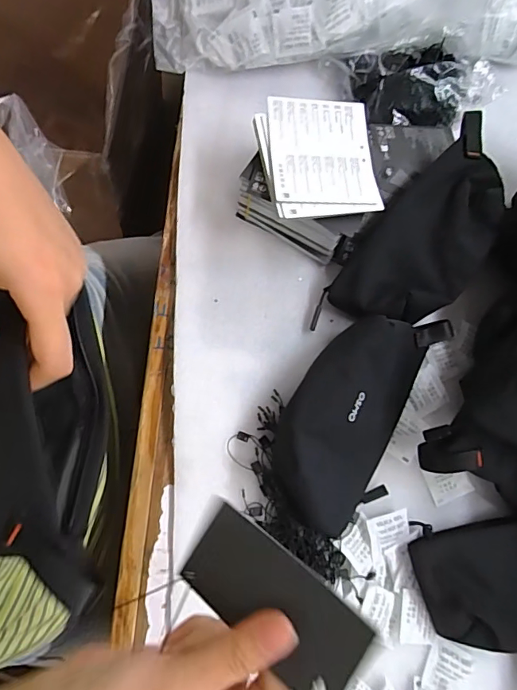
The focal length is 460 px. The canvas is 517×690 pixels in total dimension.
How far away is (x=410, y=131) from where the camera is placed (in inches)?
18.52

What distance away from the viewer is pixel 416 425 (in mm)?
425

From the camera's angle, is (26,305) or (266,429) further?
(266,429)

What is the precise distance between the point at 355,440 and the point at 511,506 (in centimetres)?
16.7

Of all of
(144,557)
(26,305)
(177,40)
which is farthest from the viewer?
(177,40)

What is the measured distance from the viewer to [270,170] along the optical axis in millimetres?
382

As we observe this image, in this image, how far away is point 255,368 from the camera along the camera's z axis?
0.408 meters

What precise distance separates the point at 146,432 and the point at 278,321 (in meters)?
0.153

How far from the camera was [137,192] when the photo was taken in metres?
0.772

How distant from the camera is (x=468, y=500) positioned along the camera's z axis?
0.421m

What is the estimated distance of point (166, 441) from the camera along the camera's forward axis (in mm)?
392

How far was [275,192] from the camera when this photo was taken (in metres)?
0.375

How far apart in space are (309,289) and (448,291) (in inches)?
5.09

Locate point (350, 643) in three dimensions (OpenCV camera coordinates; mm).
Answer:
(38, 125, 195)

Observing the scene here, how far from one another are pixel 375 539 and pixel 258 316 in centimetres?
21.6

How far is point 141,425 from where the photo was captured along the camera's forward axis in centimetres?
39.0

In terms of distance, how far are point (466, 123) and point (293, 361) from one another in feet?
0.926

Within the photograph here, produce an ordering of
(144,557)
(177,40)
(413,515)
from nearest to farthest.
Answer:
(144,557)
(413,515)
(177,40)

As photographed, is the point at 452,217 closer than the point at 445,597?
No

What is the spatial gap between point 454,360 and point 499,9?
40.8 centimetres

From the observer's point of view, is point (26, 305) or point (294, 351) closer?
point (26, 305)

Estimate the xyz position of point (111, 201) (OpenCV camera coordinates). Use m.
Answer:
(-0.228, -0.223, 0.699)

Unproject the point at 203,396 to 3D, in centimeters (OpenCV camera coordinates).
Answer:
(-4.8, 4.4, 39.5)
